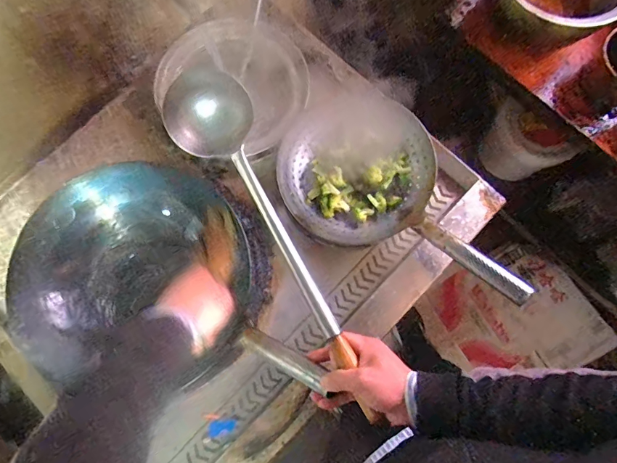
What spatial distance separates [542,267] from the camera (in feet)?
4.752

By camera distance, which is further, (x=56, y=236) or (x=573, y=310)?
(x=573, y=310)

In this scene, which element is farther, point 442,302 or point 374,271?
point 442,302

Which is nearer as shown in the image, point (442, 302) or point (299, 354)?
point (299, 354)

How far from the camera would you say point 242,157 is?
23.15 inches

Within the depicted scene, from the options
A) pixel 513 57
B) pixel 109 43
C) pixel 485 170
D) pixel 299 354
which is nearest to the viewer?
pixel 299 354

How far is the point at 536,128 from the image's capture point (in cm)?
101.8

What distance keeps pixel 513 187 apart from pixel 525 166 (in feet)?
0.431

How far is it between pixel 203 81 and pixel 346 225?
1.220ft

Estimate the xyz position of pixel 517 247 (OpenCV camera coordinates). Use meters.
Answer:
(0.741, 0.058, 1.482)

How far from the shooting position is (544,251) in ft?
4.577

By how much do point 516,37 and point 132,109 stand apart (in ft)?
2.660

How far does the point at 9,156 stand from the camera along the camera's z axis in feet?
2.662

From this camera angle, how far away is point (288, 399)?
2.430 ft

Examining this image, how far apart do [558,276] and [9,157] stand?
1586 millimetres

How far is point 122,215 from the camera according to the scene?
75.9 cm

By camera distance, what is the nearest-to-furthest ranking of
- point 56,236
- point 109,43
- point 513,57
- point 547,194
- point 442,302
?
point 56,236
point 109,43
point 513,57
point 547,194
point 442,302

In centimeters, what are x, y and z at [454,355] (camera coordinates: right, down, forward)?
(49.7, 42.3, 142.4)

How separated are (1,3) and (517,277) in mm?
865

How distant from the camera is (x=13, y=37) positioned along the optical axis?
0.648 metres

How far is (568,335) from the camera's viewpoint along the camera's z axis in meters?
1.515

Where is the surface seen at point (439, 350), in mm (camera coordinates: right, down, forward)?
(444, 403, 1421)

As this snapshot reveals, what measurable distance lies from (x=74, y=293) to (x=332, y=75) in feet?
2.116
